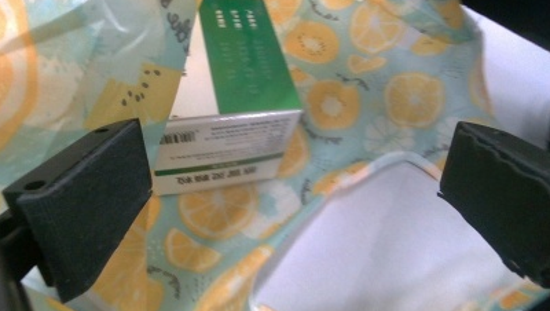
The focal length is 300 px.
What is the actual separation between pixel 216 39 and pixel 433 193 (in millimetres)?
191

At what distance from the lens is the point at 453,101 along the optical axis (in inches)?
9.75

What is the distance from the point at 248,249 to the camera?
0.566ft

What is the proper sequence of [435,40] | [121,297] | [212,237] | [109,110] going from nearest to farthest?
[109,110]
[121,297]
[212,237]
[435,40]

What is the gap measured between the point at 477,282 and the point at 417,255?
0.146 feet

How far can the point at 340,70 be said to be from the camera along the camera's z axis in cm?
25.5

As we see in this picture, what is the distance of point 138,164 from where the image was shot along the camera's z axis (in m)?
0.080

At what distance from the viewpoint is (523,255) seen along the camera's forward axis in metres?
0.065

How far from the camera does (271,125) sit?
0.141 metres

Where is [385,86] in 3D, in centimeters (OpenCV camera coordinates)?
(9.1, -5.7, 24.4)

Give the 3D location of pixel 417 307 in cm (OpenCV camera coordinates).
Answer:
(8.9, 9.5, 18.5)

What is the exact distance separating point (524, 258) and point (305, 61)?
0.723ft

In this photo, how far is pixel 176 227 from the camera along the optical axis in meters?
0.175

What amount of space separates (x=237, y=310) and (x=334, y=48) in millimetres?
220

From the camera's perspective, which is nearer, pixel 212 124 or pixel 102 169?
pixel 102 169

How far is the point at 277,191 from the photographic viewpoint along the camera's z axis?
195mm

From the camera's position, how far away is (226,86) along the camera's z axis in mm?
135

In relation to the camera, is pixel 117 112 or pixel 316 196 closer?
pixel 117 112

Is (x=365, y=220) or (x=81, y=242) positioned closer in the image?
(x=81, y=242)

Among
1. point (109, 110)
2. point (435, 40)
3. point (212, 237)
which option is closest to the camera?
point (109, 110)

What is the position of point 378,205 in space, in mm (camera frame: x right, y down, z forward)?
(74, 36, 213)

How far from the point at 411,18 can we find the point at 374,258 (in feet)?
0.605

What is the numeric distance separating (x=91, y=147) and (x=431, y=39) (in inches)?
9.89
